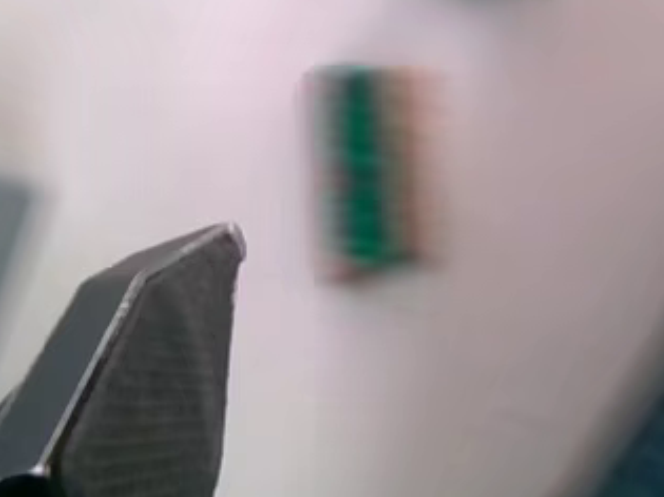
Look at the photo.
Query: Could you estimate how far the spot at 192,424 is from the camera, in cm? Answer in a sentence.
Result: The spot at 192,424 is at a depth of 8.9 cm.
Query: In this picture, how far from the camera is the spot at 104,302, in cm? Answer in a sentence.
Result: The spot at 104,302 sits 8.1 cm from the camera.
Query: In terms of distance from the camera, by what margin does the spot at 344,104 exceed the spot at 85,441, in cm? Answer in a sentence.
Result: Depth-wise, the spot at 344,104 exceeds the spot at 85,441 by 11.4 cm.
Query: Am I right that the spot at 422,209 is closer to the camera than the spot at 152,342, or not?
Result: no
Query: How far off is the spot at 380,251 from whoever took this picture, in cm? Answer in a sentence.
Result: Looking through the camera, the spot at 380,251 is about 18.4 cm away.
